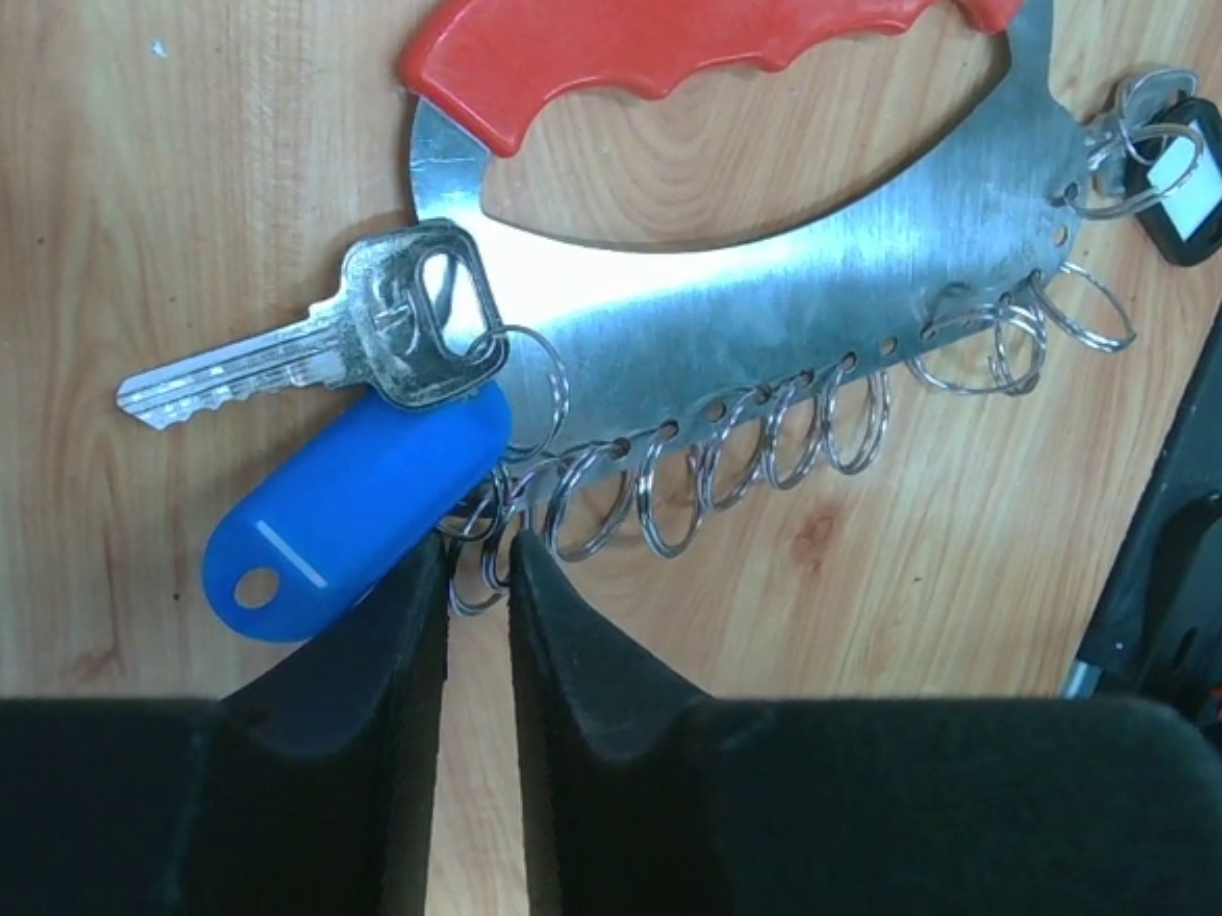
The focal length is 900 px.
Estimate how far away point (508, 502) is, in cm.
15.0
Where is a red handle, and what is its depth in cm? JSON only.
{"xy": [629, 1], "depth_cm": 12.6}
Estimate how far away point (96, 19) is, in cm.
10.5
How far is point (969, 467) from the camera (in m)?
0.203
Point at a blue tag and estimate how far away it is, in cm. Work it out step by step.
Pixel: (342, 511)
Edge pixels: (221, 619), (491, 383)
Size in pixels = √((491 - 221)² + (619 - 383)²) = 359 px
Physical size ≈ 5.0 cm
Distance = focal length × physical size / size in pixels = 900 × 5.0 / 359 = 12.5 cm
